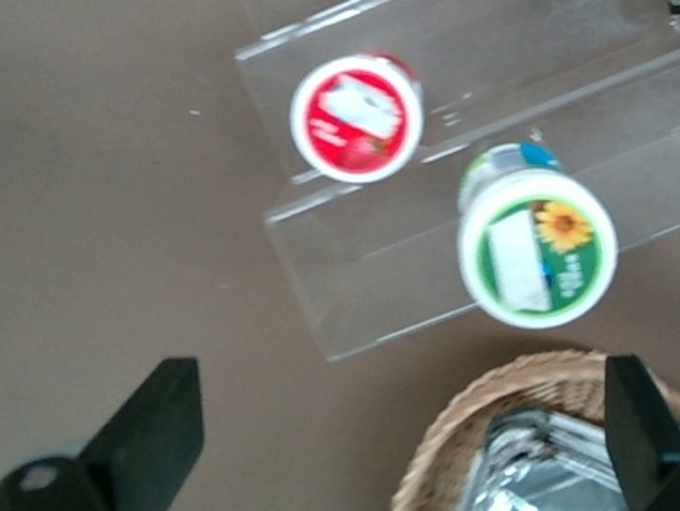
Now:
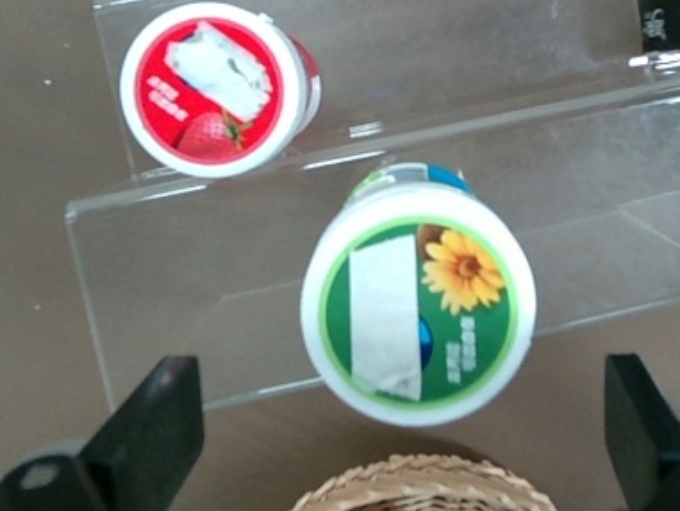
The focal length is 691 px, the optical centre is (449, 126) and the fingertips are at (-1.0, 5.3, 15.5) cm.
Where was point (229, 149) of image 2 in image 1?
[376, 160]
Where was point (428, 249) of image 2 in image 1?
[537, 216]
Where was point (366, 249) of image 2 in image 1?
[498, 223]
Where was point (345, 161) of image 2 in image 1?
[456, 150]
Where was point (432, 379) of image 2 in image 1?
[555, 296]
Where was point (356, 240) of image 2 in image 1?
[490, 219]
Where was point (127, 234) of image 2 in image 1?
[311, 228]
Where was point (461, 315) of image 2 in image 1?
[565, 254]
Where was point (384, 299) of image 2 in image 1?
[516, 252]
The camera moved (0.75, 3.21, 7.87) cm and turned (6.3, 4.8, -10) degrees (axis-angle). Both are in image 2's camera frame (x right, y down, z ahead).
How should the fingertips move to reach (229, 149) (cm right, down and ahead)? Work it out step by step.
Match in image 1: (376, 160)
Lens distortion: small
Without the rotation = (376, 160) rotated by (-6.3, -4.8, 10) degrees = (304, 219)
Disparity in x = 304 - 229 = 75 px
Pixels from centre = 304 - 449 = -145 px
Depth = (focal length * move right - pixels from centre * move ahead) / disparity = (691 * 0.75 - (-145) * 7.87) / 75 = (518.25 - (-1141.15)) / 75 = 1659.4 / 75 = 22.1 cm
Right of the camera = (x - centre x) * depth / focal length = (229 - 449) * 22.1 / 691 = -7.0 cm
Down from the camera = (y - centre y) * depth / focal length = (149 - 126) * 22.1 / 691 = 0.7 cm
From the fingertips = (right, down, depth) - fingertips = (-7.0, 0.7, 22.1) - (-1.0, 5.3, 15.5) = (-6.0, -4.6, 6.6) cm
If I closed now, would that point be between the fingertips? no
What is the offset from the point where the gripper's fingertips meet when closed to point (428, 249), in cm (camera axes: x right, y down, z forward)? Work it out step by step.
Match in image 1: (537, 216)
Lens distortion: small
Without the rotation = (537, 216) rotated by (-6.3, -4.8, 10) degrees = (456, 303)
Disparity in y = 303 - 249 = 54 px
Pixels from centre = 303 - 126 = 177 px
Depth = (focal length * move down - pixels from centre * move ahead) / disparity = (691 * 3.21 - 177 * 7.87) / 54 = (2218.11 - 1392.99) / 54 = 825.12 / 54 = 15.3 cm
Right of the camera = (x - centre x) * depth / focal length = (428 - 449) * 15.3 / 691 = -0.5 cm
Down from the camera = (y - centre y) * depth / focal length = (249 - 126) * 15.3 / 691 = 2.7 cm
From the fingertips = (right, down, depth) - fingertips = (-0.5, 2.7, 15.3) - (-1.0, 5.3, 15.5) = (0.5, -2.6, -0.2) cm
If I closed now, would that point be between the fingertips? no
